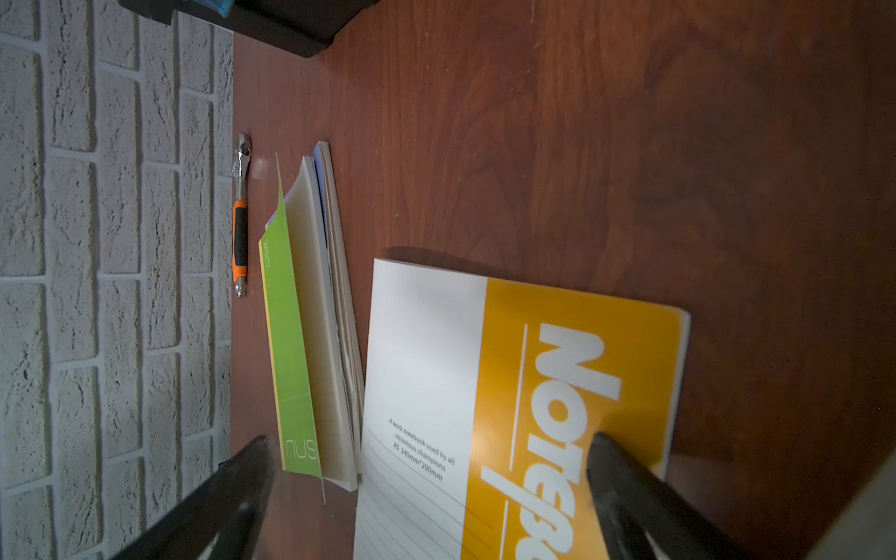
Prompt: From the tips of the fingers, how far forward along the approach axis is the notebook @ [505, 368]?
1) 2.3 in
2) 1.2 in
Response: 2

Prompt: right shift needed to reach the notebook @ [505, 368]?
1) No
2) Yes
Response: 2

